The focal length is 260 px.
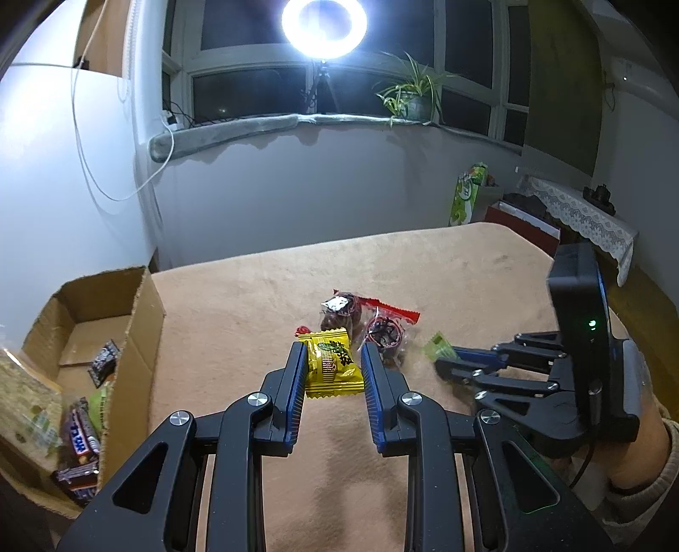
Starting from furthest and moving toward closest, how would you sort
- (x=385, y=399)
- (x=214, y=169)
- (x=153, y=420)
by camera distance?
(x=214, y=169) > (x=153, y=420) > (x=385, y=399)

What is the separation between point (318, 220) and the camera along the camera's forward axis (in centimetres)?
82.2

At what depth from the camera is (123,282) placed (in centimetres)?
22.9

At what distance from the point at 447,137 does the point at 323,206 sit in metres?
0.546

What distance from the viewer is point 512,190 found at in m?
1.058

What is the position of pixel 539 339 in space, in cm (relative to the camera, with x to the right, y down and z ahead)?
(17.1, 4.7, 16.6)

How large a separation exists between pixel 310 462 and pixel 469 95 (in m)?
2.278

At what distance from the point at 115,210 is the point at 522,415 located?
2.310ft

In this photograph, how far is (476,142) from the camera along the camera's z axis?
2.777 feet

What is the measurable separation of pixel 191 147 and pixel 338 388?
72.4 centimetres

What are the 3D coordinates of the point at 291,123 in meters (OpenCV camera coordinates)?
(-0.121, -0.442, 0.621)

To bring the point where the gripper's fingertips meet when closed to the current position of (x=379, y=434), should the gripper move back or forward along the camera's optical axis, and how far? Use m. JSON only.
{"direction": "back", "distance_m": 0.061}

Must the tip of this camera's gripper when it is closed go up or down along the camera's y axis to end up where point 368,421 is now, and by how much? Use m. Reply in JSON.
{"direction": "down", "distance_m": 0.071}

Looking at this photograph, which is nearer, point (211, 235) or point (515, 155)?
point (211, 235)

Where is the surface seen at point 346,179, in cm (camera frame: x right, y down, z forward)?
(3.6, -32.4, 77.7)

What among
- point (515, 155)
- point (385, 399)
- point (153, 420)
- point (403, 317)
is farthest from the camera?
point (515, 155)

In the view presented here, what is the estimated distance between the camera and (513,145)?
0.937 metres

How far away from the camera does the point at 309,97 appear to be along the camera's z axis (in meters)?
0.670

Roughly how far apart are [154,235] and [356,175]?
65.4 centimetres

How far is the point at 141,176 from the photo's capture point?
1.728 feet

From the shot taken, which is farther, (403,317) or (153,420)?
(403,317)

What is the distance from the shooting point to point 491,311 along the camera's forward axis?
0.931 ft

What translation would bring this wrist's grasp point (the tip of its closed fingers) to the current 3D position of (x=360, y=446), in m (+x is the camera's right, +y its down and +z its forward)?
(0.019, 0.083, 0.032)

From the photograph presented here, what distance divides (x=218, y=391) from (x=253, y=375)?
35 mm

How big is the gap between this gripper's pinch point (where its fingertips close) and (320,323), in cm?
13.6

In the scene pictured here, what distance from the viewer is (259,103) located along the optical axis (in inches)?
45.49
